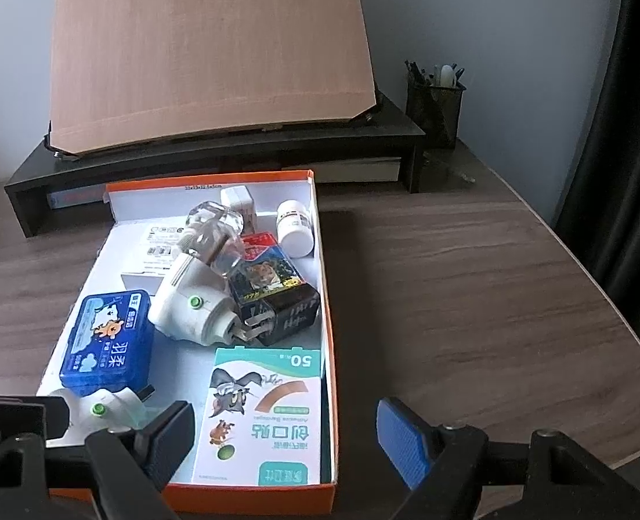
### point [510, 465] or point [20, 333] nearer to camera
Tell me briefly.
That would be point [510, 465].

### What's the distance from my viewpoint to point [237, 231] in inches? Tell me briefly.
Maybe 14.7 inches.

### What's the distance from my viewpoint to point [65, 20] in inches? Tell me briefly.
16.7 inches, roughly.

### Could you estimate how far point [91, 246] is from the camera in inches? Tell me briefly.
About 16.8 inches from the camera.

